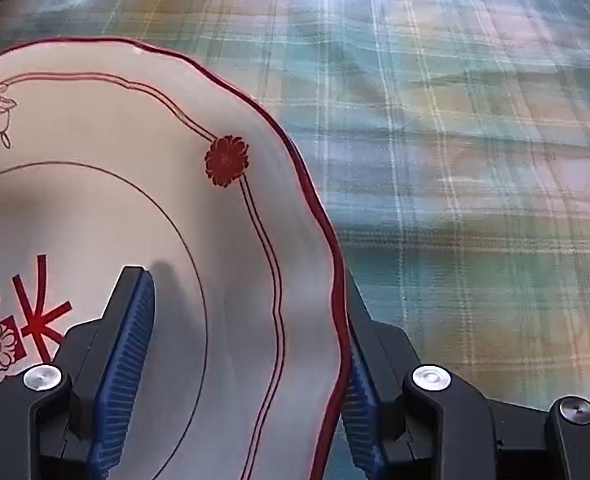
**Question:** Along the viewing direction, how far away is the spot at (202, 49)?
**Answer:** 253 millimetres

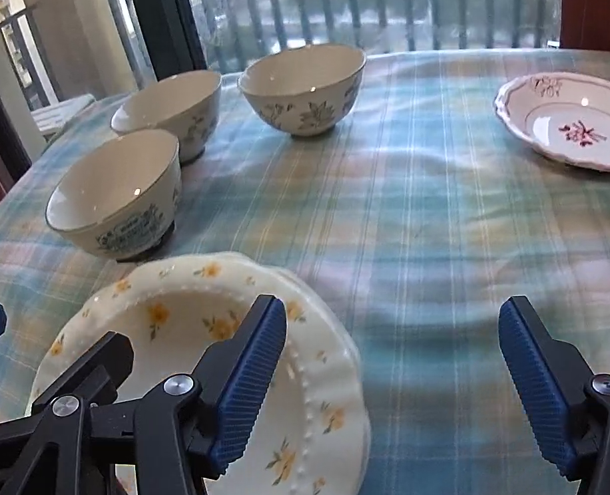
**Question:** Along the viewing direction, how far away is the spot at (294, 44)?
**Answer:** 695 millimetres

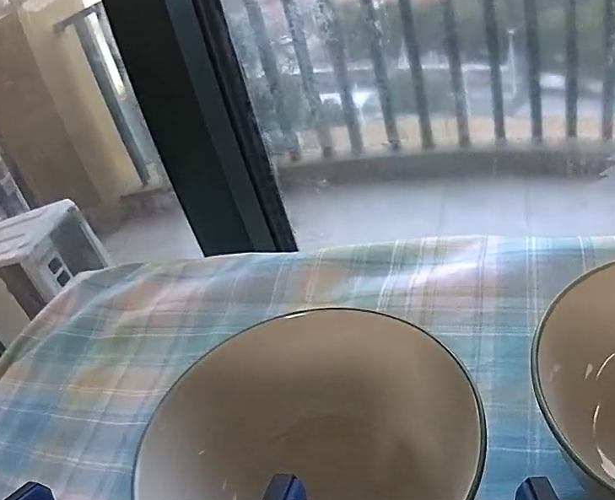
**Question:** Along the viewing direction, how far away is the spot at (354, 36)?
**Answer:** 458 millimetres

